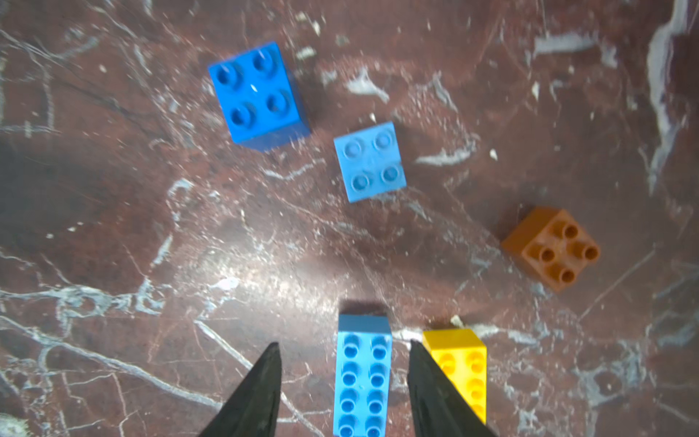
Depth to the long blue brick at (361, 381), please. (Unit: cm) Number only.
14.6
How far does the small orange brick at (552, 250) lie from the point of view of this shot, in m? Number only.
0.132
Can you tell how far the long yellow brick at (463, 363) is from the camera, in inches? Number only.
5.6
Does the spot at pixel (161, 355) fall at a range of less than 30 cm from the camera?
yes
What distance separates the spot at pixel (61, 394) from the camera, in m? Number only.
0.168
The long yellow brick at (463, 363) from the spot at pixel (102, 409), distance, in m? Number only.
0.243
